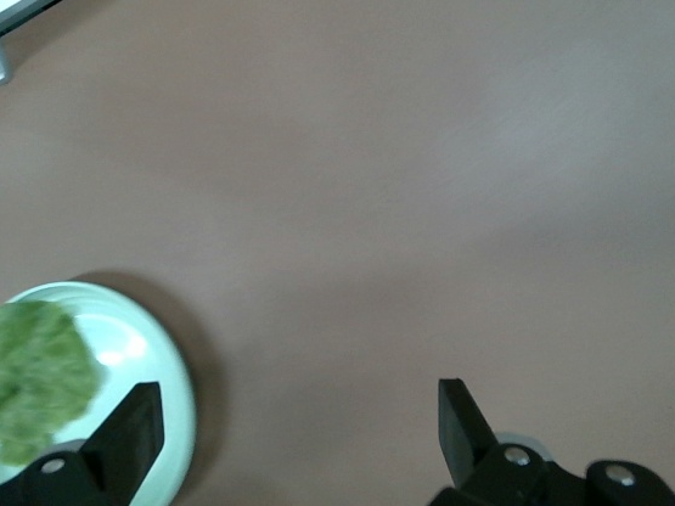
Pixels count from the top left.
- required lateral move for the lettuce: Left
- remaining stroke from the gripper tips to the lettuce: 19 cm
